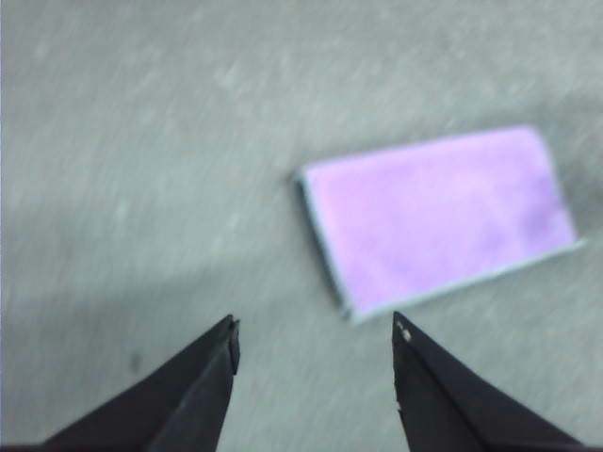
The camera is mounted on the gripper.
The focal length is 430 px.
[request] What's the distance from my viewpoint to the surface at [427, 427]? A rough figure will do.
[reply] About 96mm
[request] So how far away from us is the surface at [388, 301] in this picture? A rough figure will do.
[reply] About 313mm
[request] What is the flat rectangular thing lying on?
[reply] A grey speckled surface
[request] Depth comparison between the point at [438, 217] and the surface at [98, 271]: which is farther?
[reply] The point at [438, 217]
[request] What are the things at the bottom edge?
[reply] Two dark gripper fingers
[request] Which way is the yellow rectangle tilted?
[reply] It's purple, not yellow; right end higher
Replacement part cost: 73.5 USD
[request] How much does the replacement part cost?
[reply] 73.5 USD
